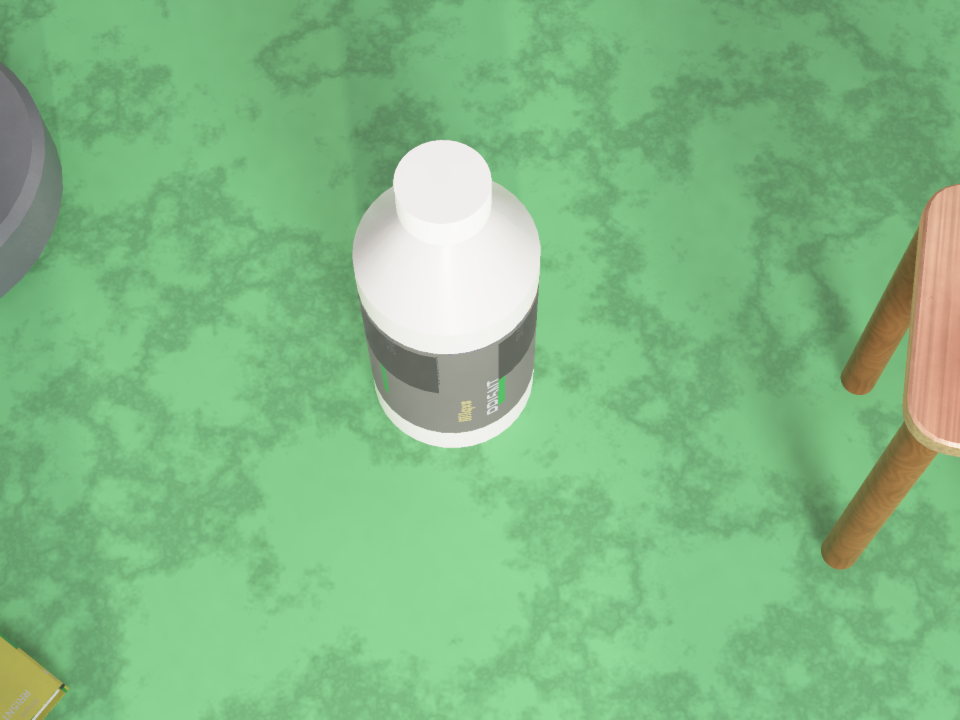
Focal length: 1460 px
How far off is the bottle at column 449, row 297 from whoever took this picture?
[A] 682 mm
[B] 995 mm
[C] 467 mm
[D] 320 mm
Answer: [C] 467 mm
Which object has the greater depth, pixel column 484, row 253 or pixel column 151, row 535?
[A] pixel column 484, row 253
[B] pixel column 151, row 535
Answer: [B] pixel column 151, row 535
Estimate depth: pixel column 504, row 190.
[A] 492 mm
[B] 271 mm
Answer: [A] 492 mm
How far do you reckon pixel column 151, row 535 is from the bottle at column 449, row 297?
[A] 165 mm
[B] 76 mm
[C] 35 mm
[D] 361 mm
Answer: [A] 165 mm
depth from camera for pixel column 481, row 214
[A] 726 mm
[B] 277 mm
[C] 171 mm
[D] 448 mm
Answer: [D] 448 mm
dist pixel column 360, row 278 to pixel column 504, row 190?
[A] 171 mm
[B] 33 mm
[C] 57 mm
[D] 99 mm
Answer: [C] 57 mm
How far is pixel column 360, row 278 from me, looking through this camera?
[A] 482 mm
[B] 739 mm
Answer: [A] 482 mm
